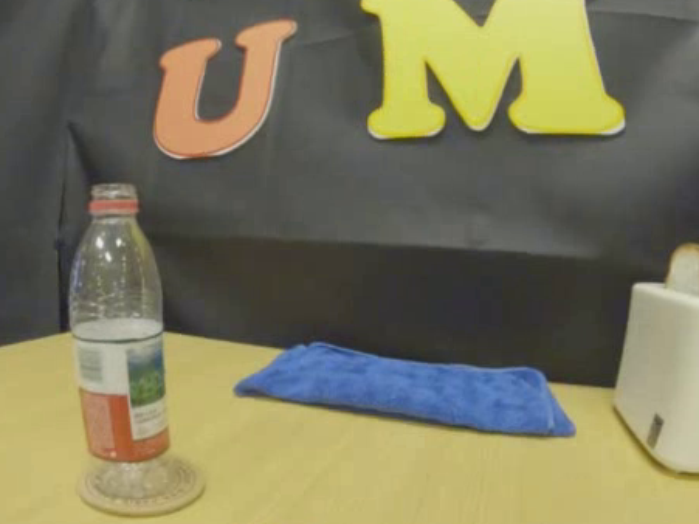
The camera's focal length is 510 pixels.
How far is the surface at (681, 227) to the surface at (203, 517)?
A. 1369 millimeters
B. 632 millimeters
B.
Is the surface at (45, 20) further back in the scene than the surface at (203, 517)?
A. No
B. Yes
B.
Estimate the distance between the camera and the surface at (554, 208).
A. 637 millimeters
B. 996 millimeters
A.
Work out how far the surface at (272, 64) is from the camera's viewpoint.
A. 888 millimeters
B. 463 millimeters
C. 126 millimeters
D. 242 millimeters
A.
